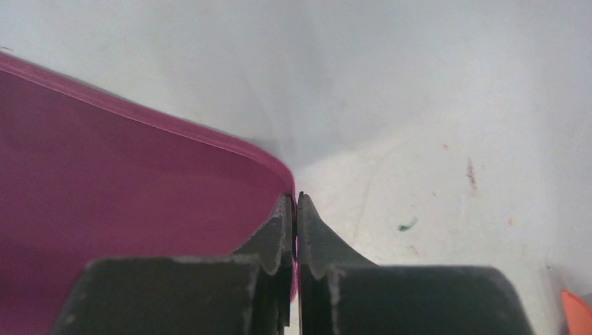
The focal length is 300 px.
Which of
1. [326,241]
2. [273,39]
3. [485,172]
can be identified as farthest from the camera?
[485,172]

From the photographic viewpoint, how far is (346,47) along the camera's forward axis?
6.05 inches

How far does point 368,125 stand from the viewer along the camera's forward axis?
165 millimetres

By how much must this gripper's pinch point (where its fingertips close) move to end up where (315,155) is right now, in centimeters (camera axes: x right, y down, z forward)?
(1.1, -2.3, 1.9)

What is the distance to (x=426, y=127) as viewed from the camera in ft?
0.542

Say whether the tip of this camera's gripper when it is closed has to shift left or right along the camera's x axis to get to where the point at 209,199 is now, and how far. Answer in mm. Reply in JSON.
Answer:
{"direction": "left", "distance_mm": 50}

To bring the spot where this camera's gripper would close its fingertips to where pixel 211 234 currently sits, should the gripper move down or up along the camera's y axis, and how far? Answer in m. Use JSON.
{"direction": "down", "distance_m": 0.023}

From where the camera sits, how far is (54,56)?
0.153 m

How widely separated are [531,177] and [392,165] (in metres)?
0.083

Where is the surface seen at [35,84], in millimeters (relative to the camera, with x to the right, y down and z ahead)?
(-138, -43, 156)

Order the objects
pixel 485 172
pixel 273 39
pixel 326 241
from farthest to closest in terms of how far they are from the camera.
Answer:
pixel 485 172 > pixel 273 39 > pixel 326 241

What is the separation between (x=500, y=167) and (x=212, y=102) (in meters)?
0.167

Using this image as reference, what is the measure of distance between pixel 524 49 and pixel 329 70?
10.2 centimetres

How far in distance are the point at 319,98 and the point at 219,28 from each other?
0.201 ft

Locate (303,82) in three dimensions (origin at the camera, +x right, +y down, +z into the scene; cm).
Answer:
(0.3, -4.5, 15.8)

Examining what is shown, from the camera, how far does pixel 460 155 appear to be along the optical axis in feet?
0.557

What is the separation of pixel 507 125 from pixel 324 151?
4.05 inches

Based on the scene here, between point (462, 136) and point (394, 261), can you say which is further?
point (394, 261)

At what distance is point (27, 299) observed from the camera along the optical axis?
0.189 metres

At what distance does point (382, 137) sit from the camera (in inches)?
6.55

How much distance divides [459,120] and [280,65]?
0.102 m

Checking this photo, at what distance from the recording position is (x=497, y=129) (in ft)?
0.545

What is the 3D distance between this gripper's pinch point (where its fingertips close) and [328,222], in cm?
3.9

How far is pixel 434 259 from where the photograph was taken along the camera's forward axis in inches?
7.37

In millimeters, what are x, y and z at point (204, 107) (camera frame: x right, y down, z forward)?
(-50, -32, 161)

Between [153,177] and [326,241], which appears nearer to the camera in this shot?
[326,241]
